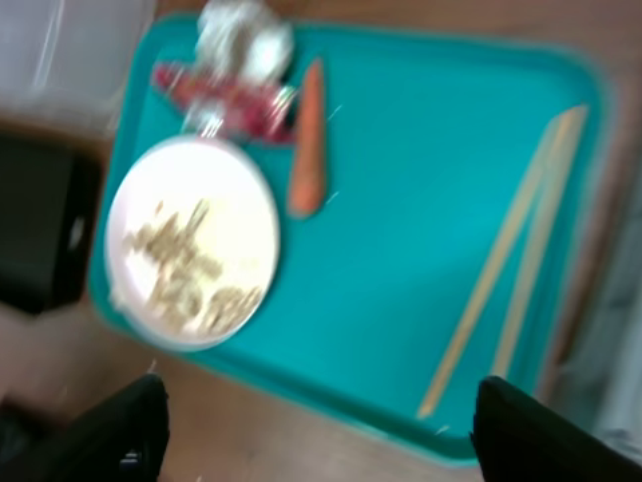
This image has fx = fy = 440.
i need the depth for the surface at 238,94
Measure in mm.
About 356mm.

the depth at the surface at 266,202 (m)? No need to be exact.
About 0.37m.

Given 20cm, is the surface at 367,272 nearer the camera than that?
No.

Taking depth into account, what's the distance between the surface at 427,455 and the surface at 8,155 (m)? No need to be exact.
About 0.55m.

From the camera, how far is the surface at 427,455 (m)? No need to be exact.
About 0.34m.

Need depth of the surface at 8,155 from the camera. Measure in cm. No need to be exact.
About 50cm.

